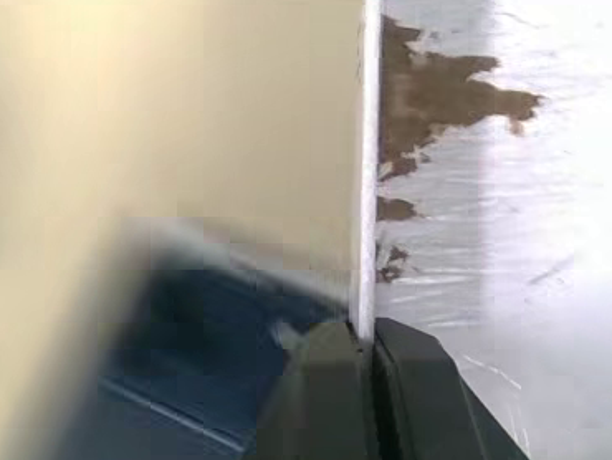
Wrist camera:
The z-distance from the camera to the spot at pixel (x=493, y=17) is 13 centimeters.
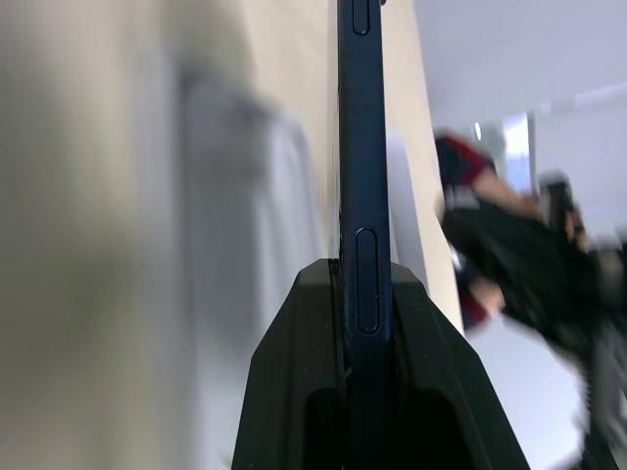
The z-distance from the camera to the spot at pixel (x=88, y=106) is 13 centimeters.
